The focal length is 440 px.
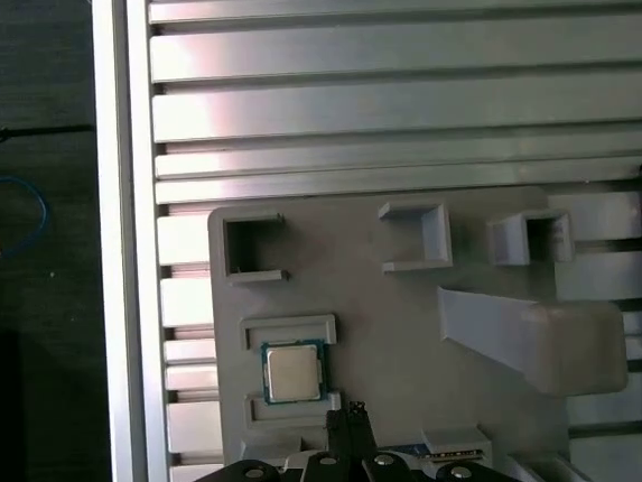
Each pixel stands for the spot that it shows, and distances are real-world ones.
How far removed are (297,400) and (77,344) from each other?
105.7 cm

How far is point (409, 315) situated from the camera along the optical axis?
0.911 feet

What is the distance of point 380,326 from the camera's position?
277mm

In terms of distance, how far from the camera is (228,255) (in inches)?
9.52

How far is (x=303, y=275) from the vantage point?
10.95 inches

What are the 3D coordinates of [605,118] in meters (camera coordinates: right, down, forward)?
(0.190, -0.082, 0.295)

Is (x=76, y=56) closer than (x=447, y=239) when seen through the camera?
No

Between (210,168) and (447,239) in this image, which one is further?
(210,168)

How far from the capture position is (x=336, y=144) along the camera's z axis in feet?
0.957

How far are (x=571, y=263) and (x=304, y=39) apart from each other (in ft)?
0.753

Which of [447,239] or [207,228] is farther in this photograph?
[207,228]

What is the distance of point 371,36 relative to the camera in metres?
0.295

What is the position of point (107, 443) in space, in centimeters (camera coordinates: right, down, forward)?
(-53.9, 51.0, 109.2)

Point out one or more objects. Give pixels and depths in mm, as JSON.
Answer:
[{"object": "cpu", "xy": [295, 372], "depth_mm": 261}, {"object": "gray fixture", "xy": [410, 339], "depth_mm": 277}]

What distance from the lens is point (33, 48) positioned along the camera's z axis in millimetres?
1171

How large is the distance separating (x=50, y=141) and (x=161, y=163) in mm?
1078

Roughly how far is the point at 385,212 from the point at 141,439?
0.211 metres

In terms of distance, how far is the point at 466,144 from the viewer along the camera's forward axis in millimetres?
293
